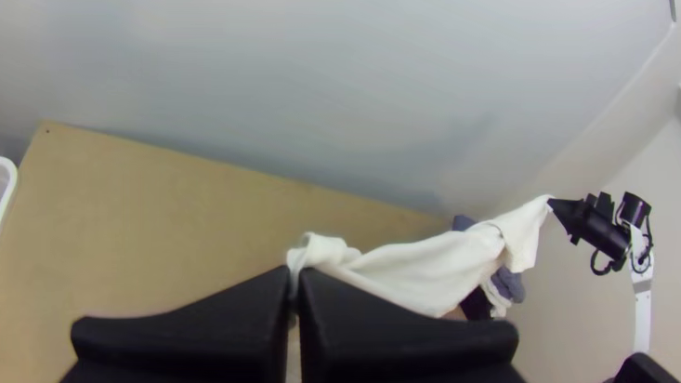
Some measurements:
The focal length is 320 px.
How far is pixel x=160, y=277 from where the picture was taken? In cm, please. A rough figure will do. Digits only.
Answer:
43
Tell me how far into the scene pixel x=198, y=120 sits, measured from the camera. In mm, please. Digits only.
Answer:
555
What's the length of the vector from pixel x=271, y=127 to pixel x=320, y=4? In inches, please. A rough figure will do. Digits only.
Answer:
11
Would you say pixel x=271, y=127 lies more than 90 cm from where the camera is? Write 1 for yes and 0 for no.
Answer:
0
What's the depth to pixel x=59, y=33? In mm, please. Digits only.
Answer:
315
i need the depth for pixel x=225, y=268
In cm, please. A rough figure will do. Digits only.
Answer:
50
